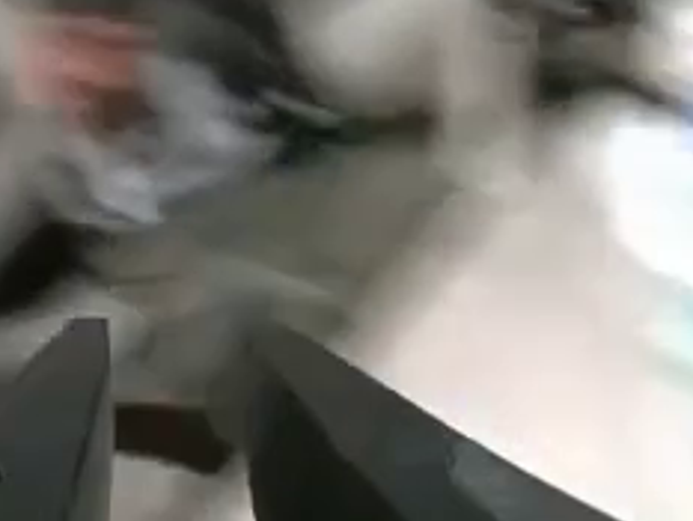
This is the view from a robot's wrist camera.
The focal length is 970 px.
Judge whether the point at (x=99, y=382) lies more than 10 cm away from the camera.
No.

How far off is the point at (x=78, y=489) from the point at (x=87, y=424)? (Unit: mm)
10 mm.

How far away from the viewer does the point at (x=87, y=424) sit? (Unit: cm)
7.7 cm.

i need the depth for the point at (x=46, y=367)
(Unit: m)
0.089 m.

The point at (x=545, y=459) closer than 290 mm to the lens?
No.

